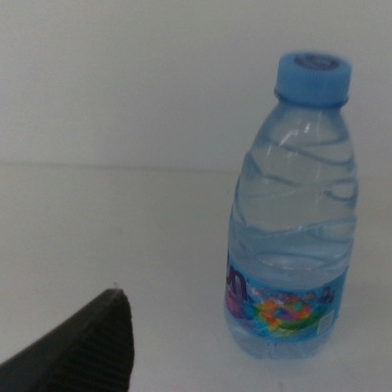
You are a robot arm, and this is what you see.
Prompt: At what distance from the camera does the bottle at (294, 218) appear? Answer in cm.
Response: 22.5 cm

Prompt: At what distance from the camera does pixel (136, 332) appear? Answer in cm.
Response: 30.4 cm

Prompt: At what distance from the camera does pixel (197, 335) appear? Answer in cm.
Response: 30.2 cm

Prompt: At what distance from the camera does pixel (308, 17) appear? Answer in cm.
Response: 38.5 cm

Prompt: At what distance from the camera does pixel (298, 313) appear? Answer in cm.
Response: 24.5 cm

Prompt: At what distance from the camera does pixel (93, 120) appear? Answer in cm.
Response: 44.4 cm

